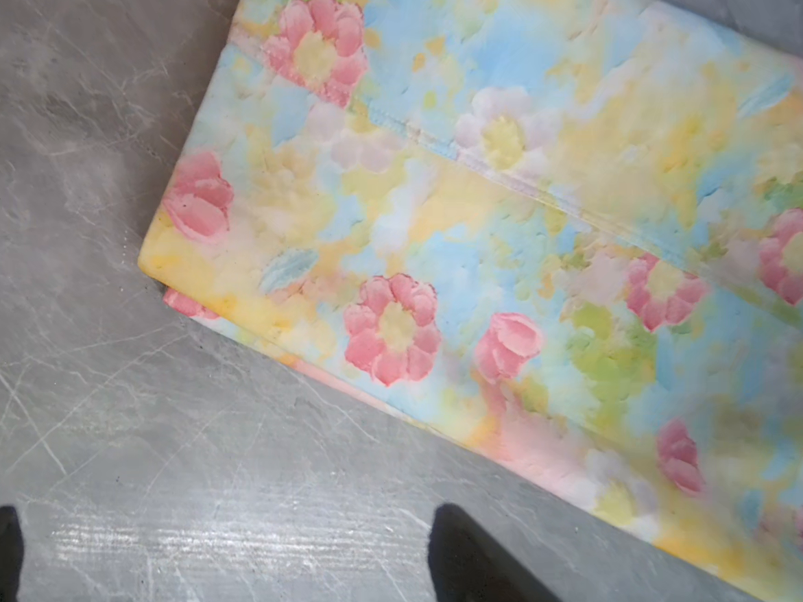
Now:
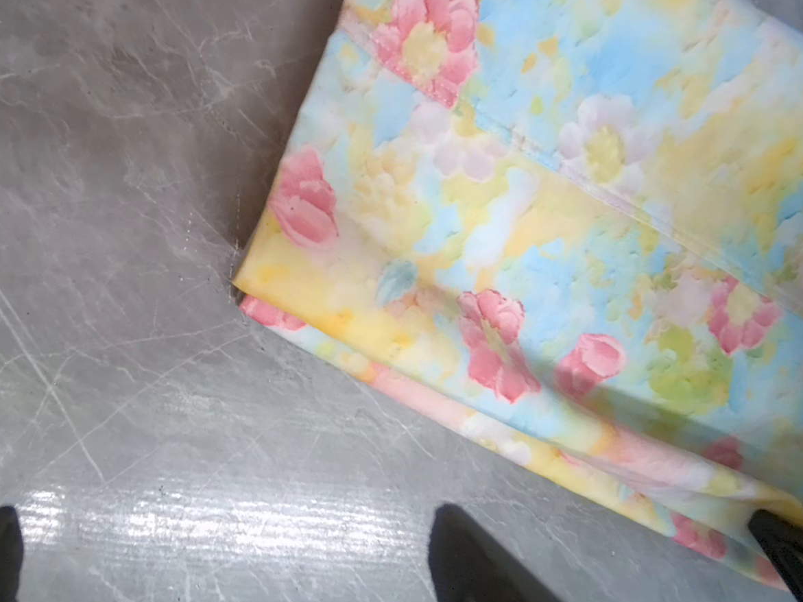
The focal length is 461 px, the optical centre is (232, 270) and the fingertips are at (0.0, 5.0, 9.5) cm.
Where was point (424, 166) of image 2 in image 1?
[323, 162]
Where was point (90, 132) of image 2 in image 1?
[32, 169]
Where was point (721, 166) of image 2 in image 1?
[629, 147]
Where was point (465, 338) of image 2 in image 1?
[347, 324]
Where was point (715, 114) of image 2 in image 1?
[612, 97]
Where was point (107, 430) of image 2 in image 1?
[66, 428]
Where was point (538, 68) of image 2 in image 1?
[428, 65]
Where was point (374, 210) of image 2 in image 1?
[274, 203]
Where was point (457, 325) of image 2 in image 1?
[344, 312]
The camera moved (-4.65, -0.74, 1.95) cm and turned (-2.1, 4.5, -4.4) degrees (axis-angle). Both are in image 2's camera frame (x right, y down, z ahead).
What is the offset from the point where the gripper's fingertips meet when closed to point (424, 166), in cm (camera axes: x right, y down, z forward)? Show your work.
Match in image 1: (323, 162)
Lens distortion: small
With the camera's turn undone = (323, 162) rotated by (2.1, -4.5, 4.4) degrees = (295, 151)
Parallax in x = 295 - 424 = -129 px
Pixels from centre = 295 - 232 = 63 px
Depth = (focal length × move right - pixels from centre × move ahead) / parallax = (461 × (-4.65) - 63 × 1.95) / (-129) = (-2143.65 - 122.85) / (-129) = -2266.5 / (-129) = 17.6 cm
Right of the camera ≈ 7.3 cm
Down from the camera ≈ -3.7 cm
From the fingertips = (right, down, depth) - fingertips = (7.3, -3.7, 17.6) - (0.0, 5.0, 9.5) = (7.3, -8.7, 8.1) cm
Would closing now pinch that exact spot? no
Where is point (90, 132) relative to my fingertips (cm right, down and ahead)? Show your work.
Match in image 1: (32, 169)
Lens distortion: small
With the camera's turn undone = (32, 169) rotated by (2.1, -4.5, 4.4) degrees = (-5, 130)
Parallax in x = -5 - 90 = -95 px
Pixels from centre = -5 - 232 = -237 px
Depth = (focal length × move right - pixels from centre × move ahead) / parallax = (461 × (-4.65) - (-237) × 1.95) / (-95) = (-2143.65 - (-462.15)) / (-95) = -1681.5 / (-95) = 17.7 cm
Right of the camera ≈ -5.4 cm
Down from the camera ≈ -5.0 cm
From the fingertips = (right, down, depth) - fingertips = (-5.4, -5.0, 17.7) - (0.0, 5.0, 9.5) = (-5.4, -10.0, 8.2) cm
Would closing now pinch that exact spot? no
